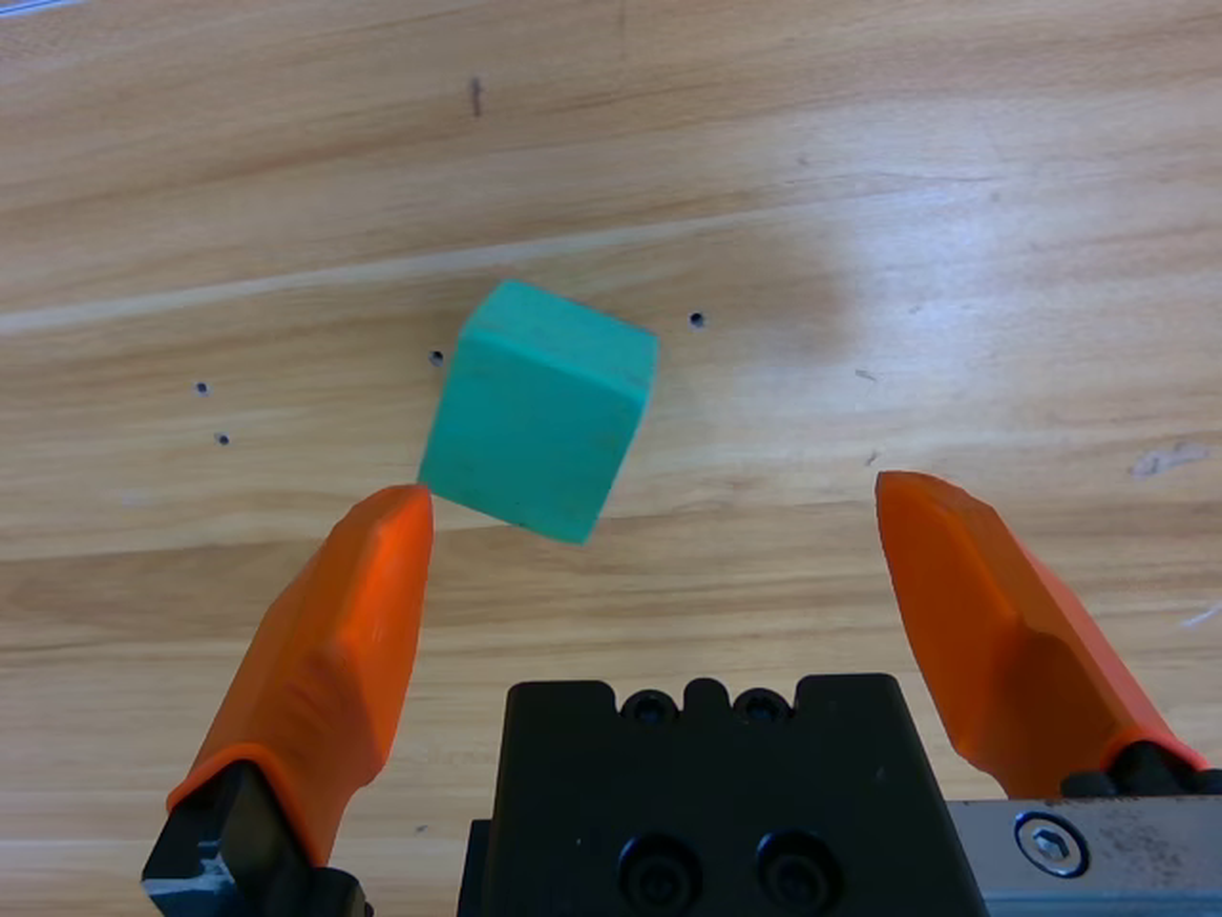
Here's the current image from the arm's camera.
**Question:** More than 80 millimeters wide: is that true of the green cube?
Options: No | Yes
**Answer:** No

